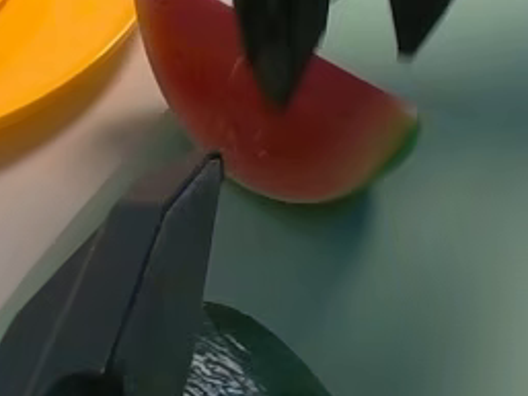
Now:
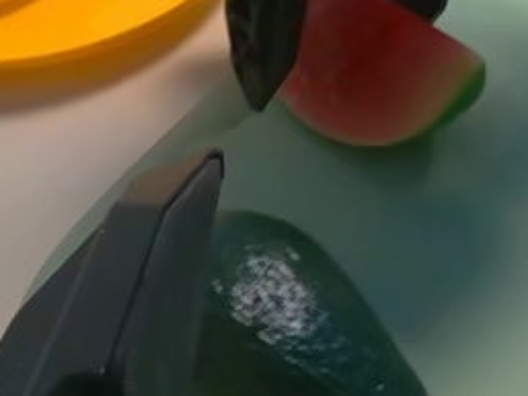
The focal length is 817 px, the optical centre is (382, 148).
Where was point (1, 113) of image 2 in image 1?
out of view
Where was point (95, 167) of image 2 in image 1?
[6, 255]
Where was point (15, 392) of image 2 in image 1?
on the gripper
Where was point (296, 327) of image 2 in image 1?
out of view
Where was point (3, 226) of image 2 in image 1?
out of view
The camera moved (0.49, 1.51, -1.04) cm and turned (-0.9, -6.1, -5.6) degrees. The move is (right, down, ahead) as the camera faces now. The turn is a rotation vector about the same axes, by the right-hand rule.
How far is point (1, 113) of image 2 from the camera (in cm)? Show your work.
Match in image 1: out of view, so can't triangulate
Estimated depth ~ 33.9 cm
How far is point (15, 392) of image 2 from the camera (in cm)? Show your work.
Match in image 1: it moves with the camera, so can't triangulate
Estimated depth ~ 7.8 cm
